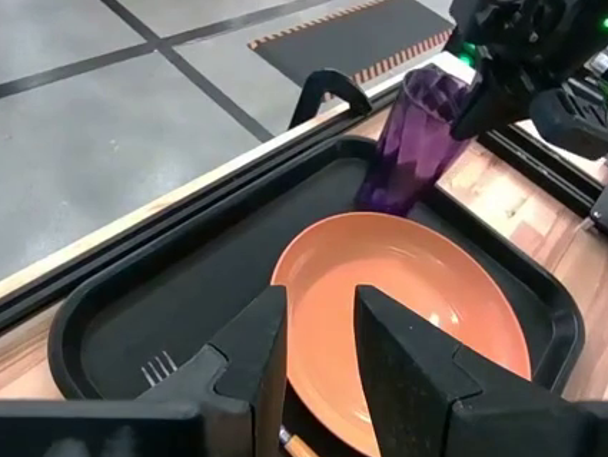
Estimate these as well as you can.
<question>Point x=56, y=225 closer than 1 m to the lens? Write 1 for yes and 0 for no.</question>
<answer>0</answer>
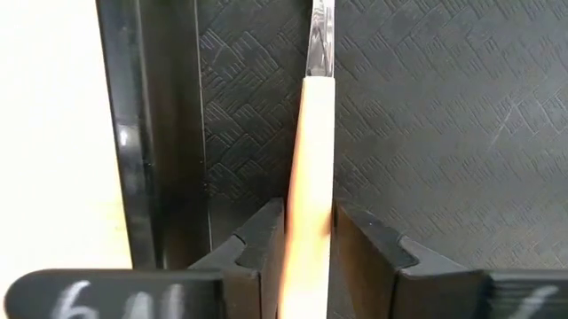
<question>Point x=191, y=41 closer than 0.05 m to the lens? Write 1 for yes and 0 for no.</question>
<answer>0</answer>
